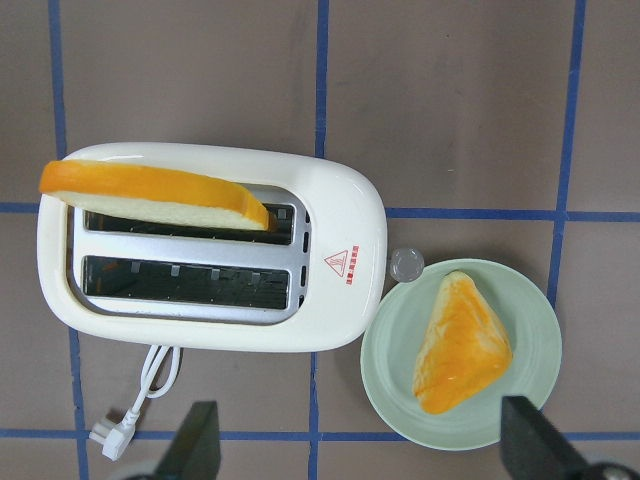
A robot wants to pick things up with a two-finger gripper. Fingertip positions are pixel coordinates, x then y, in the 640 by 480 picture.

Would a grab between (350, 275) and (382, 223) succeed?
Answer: No

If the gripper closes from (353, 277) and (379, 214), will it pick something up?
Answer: No

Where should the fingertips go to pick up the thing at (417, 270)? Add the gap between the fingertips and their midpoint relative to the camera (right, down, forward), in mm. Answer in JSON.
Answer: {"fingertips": [[376, 278], [423, 236]], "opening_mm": 46, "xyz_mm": [57, 13, 342]}

